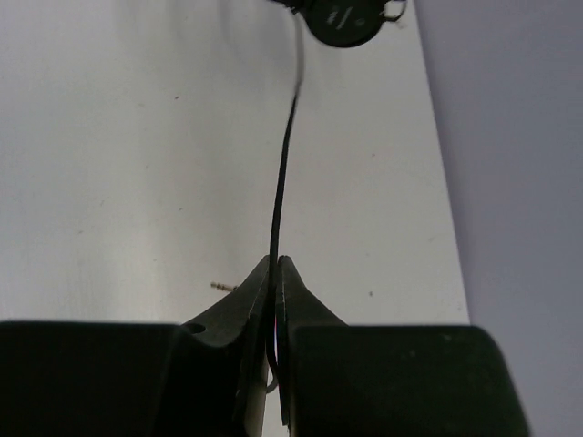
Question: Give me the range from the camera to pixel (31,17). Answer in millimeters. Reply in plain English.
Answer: Looking through the camera, pixel (31,17) is about 341 millimeters away.

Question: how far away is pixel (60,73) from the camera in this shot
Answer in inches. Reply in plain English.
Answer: From the viewpoint of this photo, pixel (60,73) is 13.7 inches away.

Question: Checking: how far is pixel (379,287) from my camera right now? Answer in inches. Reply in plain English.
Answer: Along the camera's viewing axis, pixel (379,287) is 21.1 inches out.

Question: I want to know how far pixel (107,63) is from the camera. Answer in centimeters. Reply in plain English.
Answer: Seen from the camera, pixel (107,63) lies at a depth of 37.2 centimeters.

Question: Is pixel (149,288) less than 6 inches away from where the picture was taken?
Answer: no

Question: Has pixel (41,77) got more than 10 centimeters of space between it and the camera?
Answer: yes

